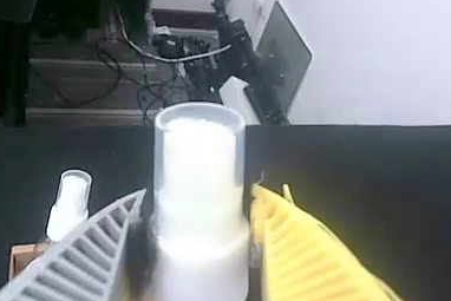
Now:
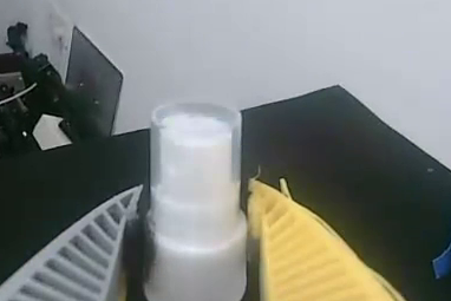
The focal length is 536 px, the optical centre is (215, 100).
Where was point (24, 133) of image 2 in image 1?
[211, 89]
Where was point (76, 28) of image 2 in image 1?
[277, 2]
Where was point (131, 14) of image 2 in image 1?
[334, 1]
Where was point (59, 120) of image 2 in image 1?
[244, 85]
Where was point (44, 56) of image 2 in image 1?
[241, 21]
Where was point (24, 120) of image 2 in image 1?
[213, 77]
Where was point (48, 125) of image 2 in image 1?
[234, 87]
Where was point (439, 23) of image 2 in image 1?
out of view
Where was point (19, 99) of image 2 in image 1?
[212, 57]
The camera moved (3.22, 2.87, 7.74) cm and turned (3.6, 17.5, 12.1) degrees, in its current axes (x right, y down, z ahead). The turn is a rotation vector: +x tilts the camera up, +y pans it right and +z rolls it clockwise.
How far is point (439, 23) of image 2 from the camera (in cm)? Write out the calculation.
In image 1: out of view, so can't triangulate
Depth ≈ 63.6 cm
